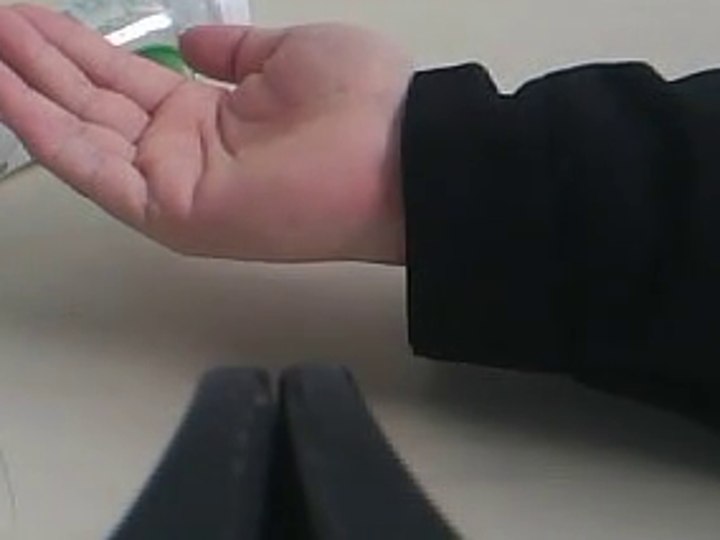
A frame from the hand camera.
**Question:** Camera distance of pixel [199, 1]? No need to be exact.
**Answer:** 54 cm

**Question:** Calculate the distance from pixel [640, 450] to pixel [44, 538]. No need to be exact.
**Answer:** 18 cm

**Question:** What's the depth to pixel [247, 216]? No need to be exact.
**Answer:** 36 cm

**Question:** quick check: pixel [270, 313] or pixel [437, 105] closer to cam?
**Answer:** Pixel [437, 105]

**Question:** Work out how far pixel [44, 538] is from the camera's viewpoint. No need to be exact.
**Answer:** 37 cm

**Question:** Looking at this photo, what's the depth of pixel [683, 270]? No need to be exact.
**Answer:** 32 cm

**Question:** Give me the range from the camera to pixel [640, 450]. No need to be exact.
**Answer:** 40 cm

